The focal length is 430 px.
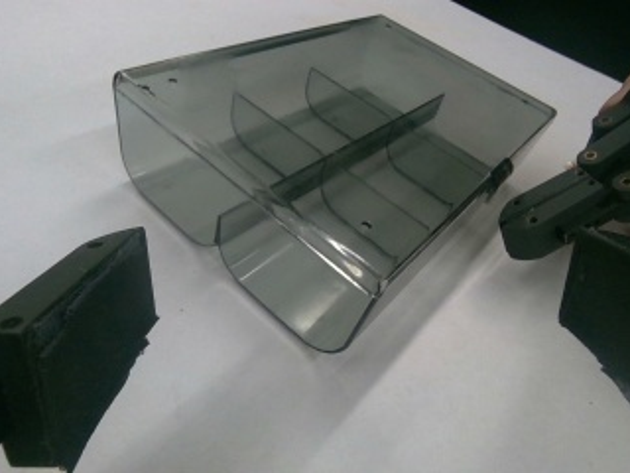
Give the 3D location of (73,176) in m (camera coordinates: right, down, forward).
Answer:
(-0.102, -0.026, 0.180)

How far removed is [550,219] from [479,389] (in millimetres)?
71

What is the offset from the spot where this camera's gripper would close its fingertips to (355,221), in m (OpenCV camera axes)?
(0.010, -0.009, 0.087)

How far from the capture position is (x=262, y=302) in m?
0.16

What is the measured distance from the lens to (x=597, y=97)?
410 mm

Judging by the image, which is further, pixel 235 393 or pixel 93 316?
pixel 235 393

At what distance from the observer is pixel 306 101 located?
0.26 meters

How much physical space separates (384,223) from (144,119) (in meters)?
0.11

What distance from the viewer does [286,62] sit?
0.22 meters

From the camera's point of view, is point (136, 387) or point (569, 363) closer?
point (136, 387)

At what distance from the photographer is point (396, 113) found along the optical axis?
283mm

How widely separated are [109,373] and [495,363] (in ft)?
0.47

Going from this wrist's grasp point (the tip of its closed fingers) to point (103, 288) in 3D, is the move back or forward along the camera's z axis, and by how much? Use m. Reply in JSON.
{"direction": "back", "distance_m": 0.038}

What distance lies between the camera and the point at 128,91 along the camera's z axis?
0.15 m

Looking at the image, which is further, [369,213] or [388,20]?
[388,20]

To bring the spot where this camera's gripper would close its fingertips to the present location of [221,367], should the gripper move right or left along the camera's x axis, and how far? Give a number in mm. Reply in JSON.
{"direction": "left", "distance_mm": 39}

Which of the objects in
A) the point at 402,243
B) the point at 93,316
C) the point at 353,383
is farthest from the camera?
the point at 402,243

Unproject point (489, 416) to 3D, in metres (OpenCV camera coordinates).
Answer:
(0.061, 0.063, 0.150)

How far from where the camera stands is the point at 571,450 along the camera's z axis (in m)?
0.15

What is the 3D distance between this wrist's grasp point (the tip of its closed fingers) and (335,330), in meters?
0.04

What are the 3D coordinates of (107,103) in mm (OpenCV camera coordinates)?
(-108, -69, 220)

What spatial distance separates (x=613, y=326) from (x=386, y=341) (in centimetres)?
9.3

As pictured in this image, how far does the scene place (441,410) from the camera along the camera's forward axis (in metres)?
0.15

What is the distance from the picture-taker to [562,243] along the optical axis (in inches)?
6.88

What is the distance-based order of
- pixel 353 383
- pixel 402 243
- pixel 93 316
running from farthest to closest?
pixel 402 243, pixel 353 383, pixel 93 316

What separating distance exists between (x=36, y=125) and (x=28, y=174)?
3.6cm

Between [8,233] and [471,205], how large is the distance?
0.17 m
